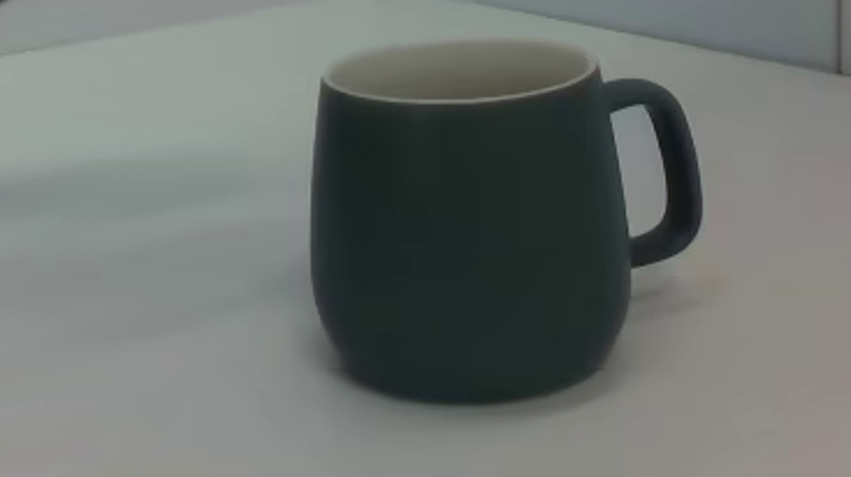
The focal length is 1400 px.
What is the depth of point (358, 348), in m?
0.408
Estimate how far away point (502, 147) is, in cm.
38.0
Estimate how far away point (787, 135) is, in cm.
62.7
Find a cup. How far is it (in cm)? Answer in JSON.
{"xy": [483, 223], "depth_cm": 38.3}
